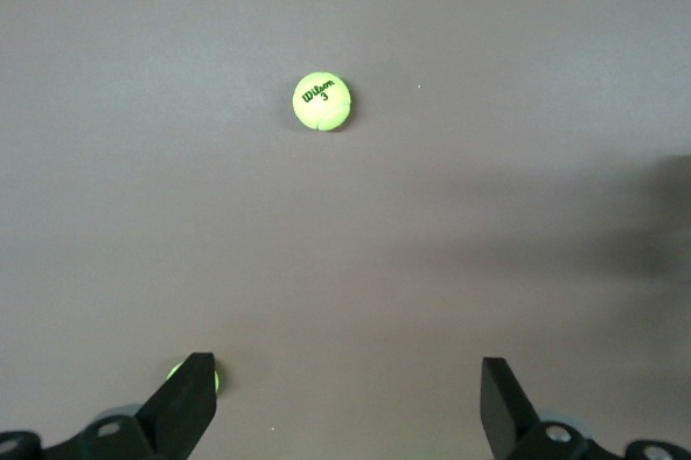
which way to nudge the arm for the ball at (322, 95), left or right To center on the ball at (322, 95), the arm must translate left.
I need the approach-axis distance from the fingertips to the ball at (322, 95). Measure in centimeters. The gripper's remaining advance to be level with the ball at (322, 95) is 37.0 centimeters.
